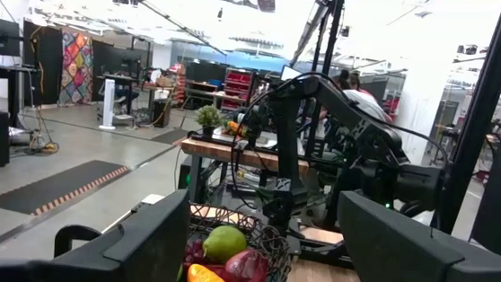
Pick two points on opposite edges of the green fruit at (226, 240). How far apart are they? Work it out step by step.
Real span ≈ 8.0 cm
Endpoints: (205, 255), (240, 232)
Span in the image = √((240 − 205)² + (255 − 232)²) = 42 px
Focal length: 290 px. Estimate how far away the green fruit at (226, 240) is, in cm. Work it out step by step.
Depth = focal length × real span / span in the image = 290 × 8.0 / 42 = 55.2 cm
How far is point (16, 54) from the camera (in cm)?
362.5
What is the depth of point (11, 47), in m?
3.56
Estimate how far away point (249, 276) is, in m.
0.49
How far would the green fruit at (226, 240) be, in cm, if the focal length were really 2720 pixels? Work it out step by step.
Depth = focal length × real span / span in the image = 2720 × 8.0 / 42 = 518.1 cm
